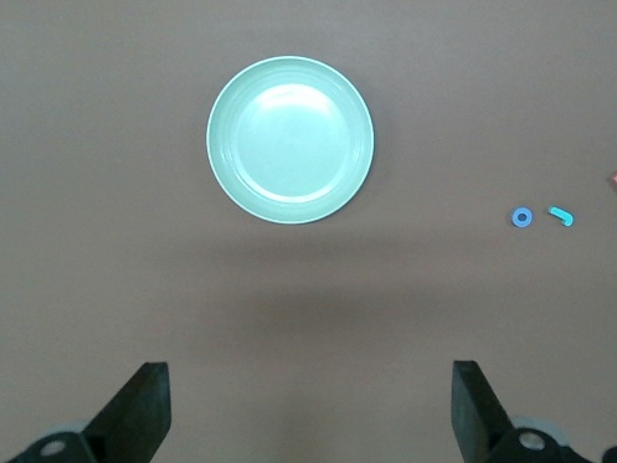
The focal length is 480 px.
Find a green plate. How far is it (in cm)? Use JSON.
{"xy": [291, 142], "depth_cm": 58.8}
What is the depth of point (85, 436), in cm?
11.2
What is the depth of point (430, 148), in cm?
59.4
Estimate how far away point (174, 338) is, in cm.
62.5
